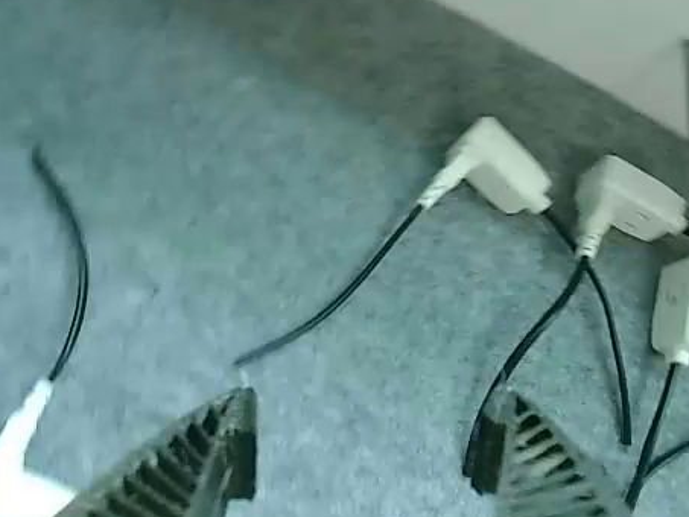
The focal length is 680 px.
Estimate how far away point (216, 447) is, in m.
0.111
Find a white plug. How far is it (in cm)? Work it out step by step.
Location: (485, 157)
Edge pixels: (483, 197), (488, 118)
Span in the image = sqrt((488 - 483)^2 + (197 - 118)^2) = 79 px
True span: about 4.1 cm
Distance = focal length * true span / span in the image = 680 * 4.1 / 79 = 35.3 cm
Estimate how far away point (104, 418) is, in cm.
31.0
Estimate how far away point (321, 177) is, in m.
0.363
